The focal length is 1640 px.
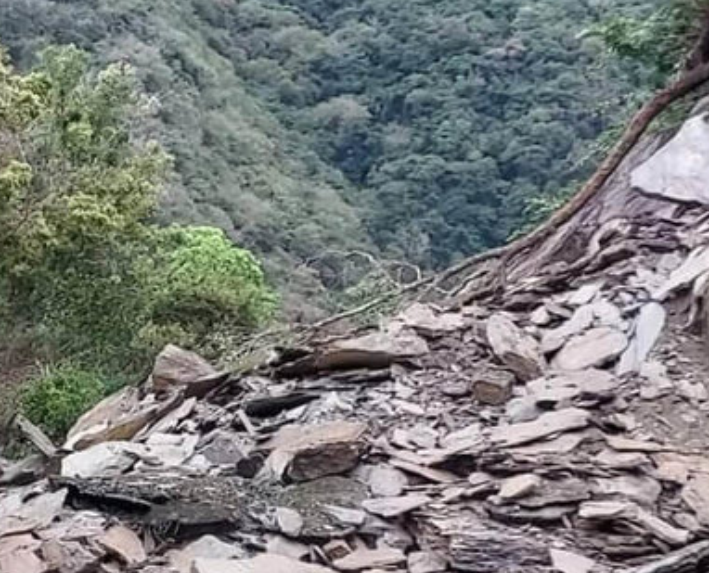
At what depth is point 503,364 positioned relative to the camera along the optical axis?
1870 cm

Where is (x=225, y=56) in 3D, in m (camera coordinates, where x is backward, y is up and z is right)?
(-67.72, 9.50, -5.33)

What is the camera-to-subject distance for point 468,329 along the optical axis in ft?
65.4

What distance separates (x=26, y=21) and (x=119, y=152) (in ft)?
55.7

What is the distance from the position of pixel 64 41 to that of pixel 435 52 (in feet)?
62.6

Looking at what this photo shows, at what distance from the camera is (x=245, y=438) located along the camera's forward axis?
18260 millimetres

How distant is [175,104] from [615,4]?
20.0 metres

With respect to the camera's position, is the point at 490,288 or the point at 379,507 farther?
the point at 490,288

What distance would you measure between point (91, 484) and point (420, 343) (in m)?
4.74

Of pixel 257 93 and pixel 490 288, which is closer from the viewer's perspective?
pixel 490 288

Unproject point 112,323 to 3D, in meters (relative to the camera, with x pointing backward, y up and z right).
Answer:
(-33.28, -0.76, -4.96)

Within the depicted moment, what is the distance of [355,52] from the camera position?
225 feet

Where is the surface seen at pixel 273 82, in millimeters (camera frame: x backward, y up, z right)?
(-66984, 8316, -3303)

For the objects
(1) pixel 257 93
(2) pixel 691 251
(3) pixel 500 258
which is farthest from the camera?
(1) pixel 257 93

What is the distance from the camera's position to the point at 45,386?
95.5 feet

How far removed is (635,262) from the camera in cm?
2007

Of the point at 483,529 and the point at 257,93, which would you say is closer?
the point at 483,529

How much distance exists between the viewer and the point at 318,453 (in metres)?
16.9

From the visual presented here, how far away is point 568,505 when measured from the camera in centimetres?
1559

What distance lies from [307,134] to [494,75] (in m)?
7.48

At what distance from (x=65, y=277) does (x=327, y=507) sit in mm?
18496

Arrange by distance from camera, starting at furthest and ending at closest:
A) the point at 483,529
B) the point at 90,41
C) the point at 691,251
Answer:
the point at 90,41 > the point at 691,251 > the point at 483,529

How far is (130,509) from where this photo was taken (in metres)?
16.3
